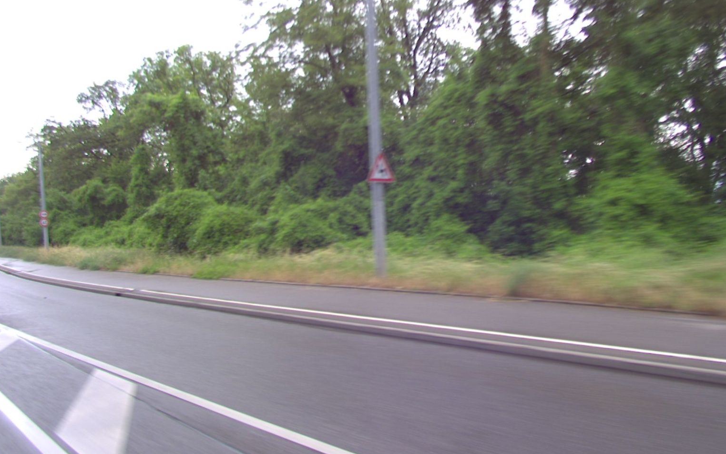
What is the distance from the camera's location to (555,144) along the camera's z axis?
52.7 ft

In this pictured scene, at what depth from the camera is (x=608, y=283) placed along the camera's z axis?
324 inches

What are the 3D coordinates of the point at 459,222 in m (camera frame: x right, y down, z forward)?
(3.77, -0.15, 18.38)

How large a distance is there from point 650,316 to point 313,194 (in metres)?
17.0

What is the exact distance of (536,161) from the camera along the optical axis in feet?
54.3

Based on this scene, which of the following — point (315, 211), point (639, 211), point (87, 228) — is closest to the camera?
point (639, 211)

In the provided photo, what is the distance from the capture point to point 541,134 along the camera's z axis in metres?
16.2

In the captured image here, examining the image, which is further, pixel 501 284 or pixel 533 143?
pixel 533 143

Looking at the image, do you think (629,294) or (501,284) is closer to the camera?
(629,294)

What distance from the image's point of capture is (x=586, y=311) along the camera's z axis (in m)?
7.75

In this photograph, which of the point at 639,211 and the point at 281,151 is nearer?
the point at 639,211

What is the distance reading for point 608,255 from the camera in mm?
10584

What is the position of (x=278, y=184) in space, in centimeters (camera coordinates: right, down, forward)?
(-399, -195, 2276)

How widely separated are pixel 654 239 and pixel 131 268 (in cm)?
1996

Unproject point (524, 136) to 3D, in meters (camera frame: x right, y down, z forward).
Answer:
(5.82, -3.16, 17.05)

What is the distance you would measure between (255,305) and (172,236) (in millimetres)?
12780

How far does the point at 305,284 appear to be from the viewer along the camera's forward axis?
1291cm

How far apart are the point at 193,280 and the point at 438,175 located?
1015 centimetres

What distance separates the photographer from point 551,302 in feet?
28.0

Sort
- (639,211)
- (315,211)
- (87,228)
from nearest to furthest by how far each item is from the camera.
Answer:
(639,211)
(315,211)
(87,228)

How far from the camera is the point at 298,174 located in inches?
885

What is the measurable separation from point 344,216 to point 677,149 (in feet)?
43.7

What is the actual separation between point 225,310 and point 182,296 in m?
2.85
